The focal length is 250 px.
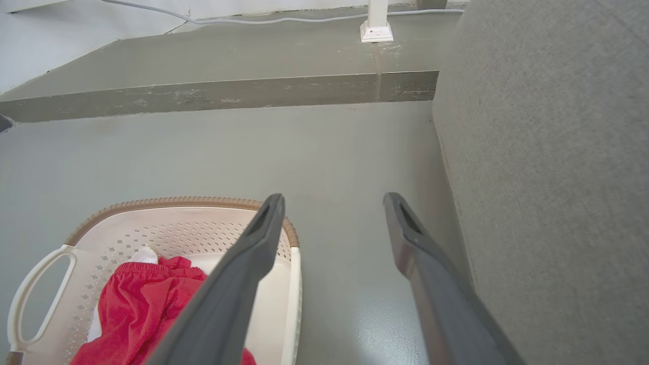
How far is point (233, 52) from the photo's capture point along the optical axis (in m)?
0.614

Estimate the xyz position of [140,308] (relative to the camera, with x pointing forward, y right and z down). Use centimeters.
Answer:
(27.4, -20.5, 14.0)

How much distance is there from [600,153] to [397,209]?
134 millimetres

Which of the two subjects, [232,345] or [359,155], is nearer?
[232,345]

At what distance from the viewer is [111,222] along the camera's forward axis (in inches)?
12.54

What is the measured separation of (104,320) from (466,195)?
428 millimetres

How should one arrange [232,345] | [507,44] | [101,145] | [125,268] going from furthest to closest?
[101,145] → [125,268] → [507,44] → [232,345]

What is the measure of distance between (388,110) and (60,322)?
0.613m

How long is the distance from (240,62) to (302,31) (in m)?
0.186

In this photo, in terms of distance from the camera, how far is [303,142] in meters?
0.527

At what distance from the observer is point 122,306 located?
0.902 feet

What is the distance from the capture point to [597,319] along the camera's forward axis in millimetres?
125

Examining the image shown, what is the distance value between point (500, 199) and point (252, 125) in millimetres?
495

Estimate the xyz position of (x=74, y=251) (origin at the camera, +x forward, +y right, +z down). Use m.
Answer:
(0.293, -0.303, 0.084)

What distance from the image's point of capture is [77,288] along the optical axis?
0.290 m

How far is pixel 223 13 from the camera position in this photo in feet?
2.539

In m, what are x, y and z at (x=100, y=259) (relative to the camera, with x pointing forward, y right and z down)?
(0.313, -0.287, 0.099)

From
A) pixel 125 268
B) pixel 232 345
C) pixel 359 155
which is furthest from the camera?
pixel 359 155

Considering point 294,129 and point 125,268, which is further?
point 294,129

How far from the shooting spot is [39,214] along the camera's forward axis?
0.489m

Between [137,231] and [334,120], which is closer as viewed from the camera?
[137,231]

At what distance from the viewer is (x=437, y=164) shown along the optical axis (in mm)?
465

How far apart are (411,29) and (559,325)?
0.652m
